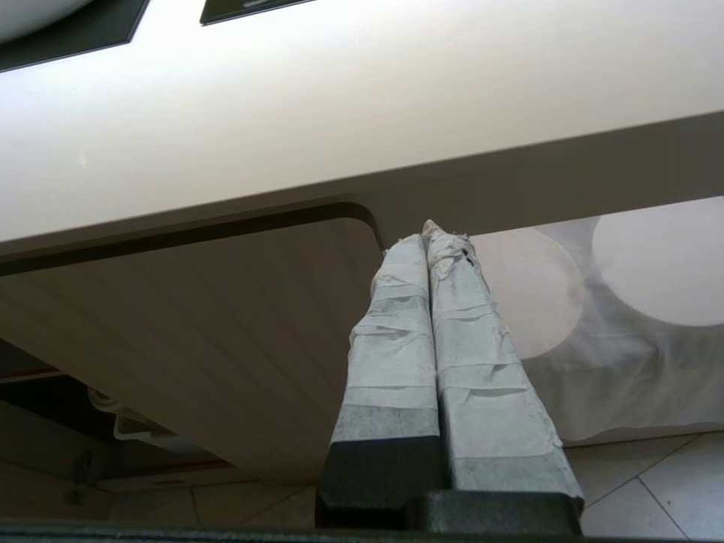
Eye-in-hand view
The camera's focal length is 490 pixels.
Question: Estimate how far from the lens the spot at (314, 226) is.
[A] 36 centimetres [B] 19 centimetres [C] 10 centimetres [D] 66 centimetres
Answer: [A]

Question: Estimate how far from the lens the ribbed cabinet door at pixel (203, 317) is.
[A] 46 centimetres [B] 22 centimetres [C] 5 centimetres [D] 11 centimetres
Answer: [A]

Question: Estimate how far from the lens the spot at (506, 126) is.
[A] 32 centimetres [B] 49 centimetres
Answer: [A]

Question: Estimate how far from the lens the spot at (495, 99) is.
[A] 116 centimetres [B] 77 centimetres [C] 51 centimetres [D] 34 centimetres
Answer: [D]

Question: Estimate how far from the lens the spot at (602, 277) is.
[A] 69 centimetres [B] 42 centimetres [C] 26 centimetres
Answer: [A]

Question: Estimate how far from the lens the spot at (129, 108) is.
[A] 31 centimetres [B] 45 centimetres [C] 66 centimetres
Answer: [B]

